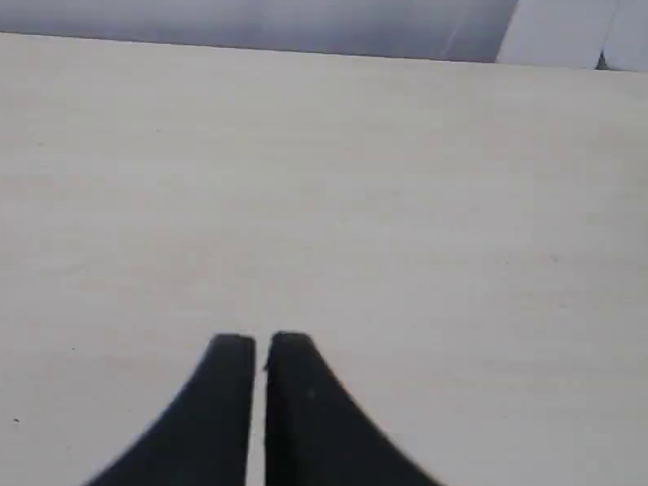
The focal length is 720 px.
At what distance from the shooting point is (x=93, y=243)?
1.352 feet

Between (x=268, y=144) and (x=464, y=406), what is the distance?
260 millimetres

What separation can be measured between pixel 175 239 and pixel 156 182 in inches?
2.57

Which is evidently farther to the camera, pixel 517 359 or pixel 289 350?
pixel 517 359

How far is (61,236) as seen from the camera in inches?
16.25

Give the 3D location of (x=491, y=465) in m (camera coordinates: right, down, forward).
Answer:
(0.072, 0.097, 0.330)

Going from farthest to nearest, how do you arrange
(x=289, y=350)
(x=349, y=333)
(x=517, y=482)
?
(x=349, y=333) → (x=517, y=482) → (x=289, y=350)

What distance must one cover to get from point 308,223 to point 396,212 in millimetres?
64

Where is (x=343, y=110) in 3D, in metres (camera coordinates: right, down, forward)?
(0.016, -0.110, 0.606)

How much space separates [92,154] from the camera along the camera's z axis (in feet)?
1.611

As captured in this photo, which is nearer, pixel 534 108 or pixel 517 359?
pixel 517 359

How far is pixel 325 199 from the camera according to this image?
48.7 centimetres

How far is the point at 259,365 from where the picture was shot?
0.351ft

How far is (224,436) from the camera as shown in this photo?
0.082 metres

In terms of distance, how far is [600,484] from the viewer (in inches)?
13.07

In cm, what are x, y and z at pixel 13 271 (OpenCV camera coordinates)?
(-16.9, 1.6, 38.2)

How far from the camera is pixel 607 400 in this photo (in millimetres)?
376

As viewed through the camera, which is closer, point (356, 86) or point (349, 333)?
point (349, 333)

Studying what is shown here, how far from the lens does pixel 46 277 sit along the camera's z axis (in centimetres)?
38.1

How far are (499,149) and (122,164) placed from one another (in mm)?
292

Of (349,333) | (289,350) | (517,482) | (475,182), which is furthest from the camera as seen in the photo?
(475,182)

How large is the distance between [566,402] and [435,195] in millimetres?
186
